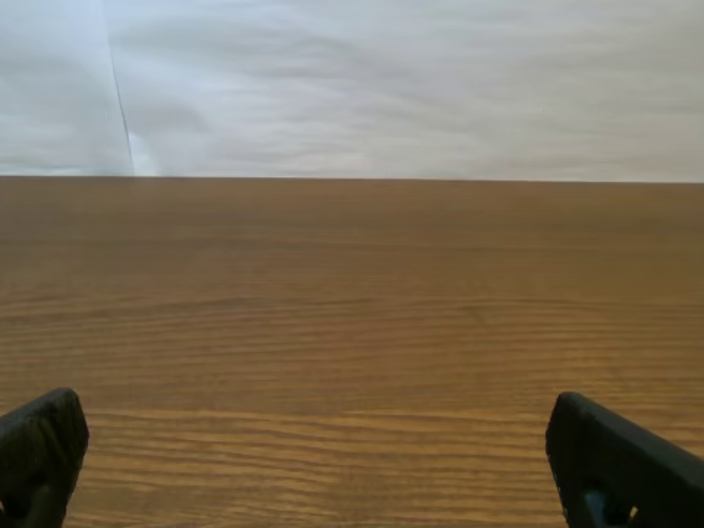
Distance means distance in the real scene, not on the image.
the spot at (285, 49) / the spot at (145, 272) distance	0.30 m
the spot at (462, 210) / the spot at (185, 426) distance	0.40 m
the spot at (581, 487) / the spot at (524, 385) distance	0.27 m
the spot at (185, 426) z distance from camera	0.30 m
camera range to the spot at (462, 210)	0.58 m
